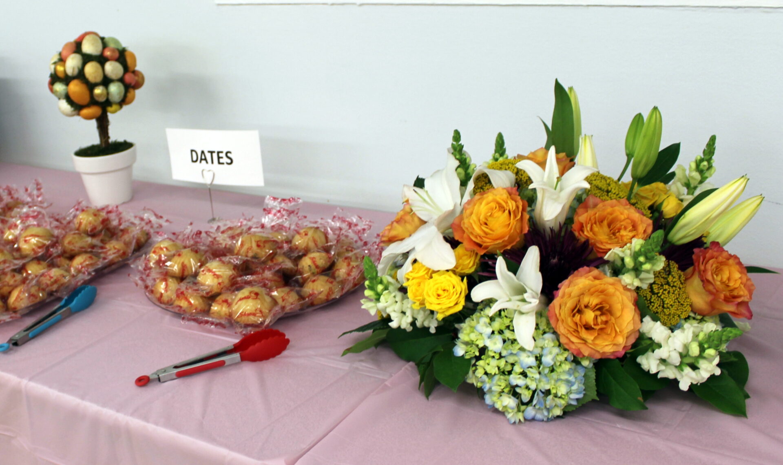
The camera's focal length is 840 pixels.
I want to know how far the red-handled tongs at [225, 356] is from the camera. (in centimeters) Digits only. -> 111.7
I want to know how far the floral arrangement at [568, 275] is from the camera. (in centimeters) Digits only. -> 99.8
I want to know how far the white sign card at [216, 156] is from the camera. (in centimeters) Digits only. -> 159.8
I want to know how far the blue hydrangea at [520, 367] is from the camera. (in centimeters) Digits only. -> 96.6
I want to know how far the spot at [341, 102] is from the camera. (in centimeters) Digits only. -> 172.6
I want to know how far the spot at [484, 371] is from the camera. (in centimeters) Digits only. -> 98.5
